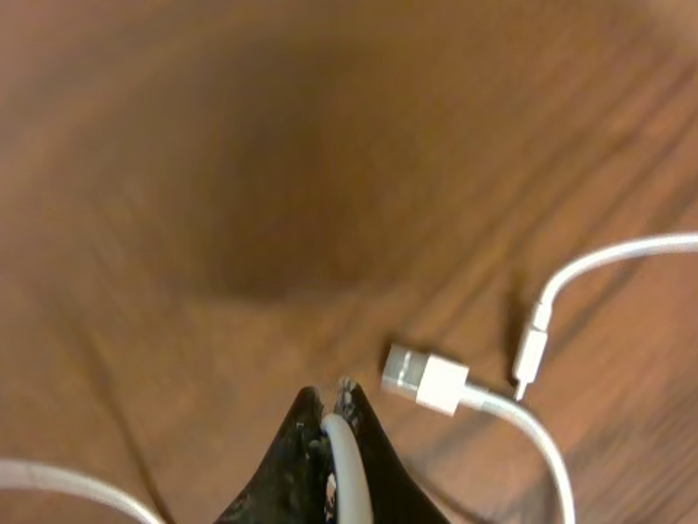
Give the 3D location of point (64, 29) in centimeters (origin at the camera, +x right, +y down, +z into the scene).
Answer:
(-11.8, -9.6, 18.6)

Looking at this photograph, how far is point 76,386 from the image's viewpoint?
0.546 feet

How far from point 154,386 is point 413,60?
6.16 inches

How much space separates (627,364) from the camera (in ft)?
0.550

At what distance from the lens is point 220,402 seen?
0.166 m

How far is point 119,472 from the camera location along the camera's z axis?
0.162 metres

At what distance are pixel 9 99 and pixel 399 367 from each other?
187 mm

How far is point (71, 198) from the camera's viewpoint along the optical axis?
0.578 feet

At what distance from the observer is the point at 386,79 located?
7.18 inches

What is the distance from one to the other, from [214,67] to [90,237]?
0.270 feet

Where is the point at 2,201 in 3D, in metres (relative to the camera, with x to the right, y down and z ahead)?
(-0.137, -0.024, 0.176)

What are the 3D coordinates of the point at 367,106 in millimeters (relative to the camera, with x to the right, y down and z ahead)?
(7, -59, 181)

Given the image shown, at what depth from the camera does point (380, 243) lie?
6.84 inches

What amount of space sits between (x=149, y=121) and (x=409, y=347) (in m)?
0.132

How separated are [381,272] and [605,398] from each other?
87 millimetres

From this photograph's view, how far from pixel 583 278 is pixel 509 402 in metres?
0.051

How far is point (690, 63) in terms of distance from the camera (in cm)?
18.2

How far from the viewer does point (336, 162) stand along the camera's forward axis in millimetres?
178
